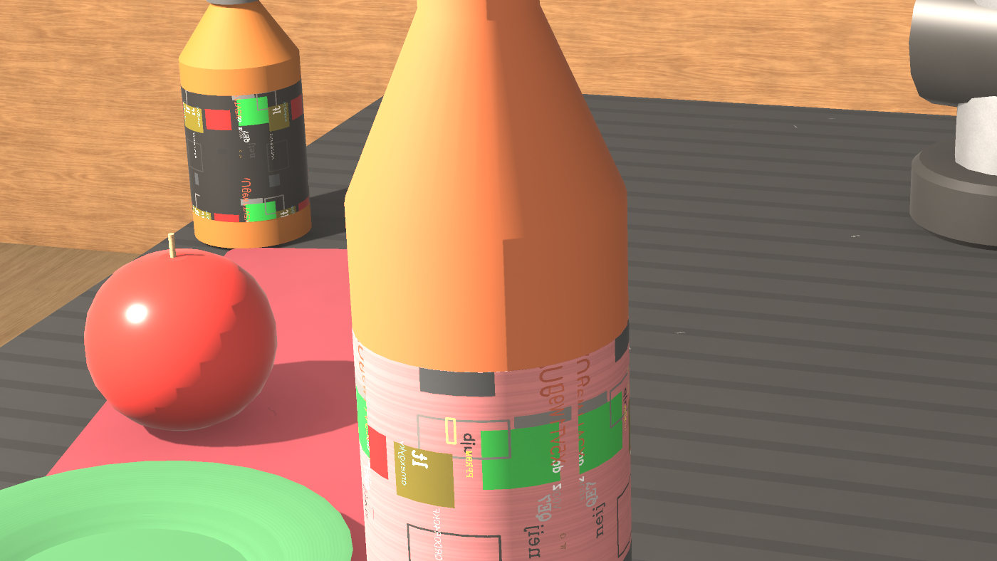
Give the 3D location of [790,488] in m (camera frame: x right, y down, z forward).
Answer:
(0.115, 0.082, 0.773)

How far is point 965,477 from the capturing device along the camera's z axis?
777 mm

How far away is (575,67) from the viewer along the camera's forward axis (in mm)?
3465

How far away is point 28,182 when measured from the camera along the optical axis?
154.03 inches

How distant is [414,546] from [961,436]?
1.164 feet

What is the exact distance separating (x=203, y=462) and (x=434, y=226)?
30.9cm

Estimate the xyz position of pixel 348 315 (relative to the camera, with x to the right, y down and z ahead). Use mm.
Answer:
(-73, 17, 961)

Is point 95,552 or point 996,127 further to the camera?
point 996,127

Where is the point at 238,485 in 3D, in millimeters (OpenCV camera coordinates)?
(-101, 79, 758)

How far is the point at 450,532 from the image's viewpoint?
1.714ft

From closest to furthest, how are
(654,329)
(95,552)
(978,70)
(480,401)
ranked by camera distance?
(480,401) < (95,552) < (654,329) < (978,70)

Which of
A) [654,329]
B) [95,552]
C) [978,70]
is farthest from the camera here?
[978,70]

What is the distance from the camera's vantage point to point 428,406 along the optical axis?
1.679ft

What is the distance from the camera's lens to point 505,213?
1.616ft

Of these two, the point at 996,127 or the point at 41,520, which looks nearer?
the point at 41,520

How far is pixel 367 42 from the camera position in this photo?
357.5 cm

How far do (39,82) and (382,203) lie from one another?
3.451 metres

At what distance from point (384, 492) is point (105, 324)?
30.7 centimetres

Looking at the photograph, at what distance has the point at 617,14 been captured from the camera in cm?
340.7

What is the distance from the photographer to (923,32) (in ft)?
3.344

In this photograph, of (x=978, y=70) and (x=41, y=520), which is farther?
(x=978, y=70)

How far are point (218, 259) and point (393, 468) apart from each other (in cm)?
32.1

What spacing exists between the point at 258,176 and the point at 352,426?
9.79 inches
